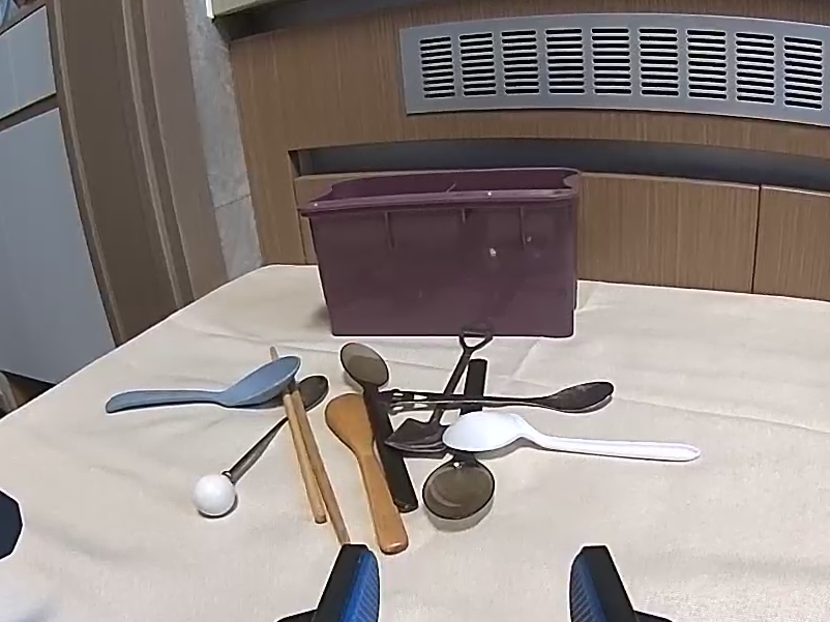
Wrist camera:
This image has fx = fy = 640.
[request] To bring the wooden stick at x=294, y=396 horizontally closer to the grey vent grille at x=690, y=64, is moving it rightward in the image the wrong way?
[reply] No.
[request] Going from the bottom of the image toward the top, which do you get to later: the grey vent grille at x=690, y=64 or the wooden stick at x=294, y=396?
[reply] The grey vent grille.
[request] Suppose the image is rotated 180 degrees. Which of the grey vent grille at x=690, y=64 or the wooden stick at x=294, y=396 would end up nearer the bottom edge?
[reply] The grey vent grille.
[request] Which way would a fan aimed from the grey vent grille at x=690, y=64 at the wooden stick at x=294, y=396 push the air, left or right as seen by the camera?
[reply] Left.
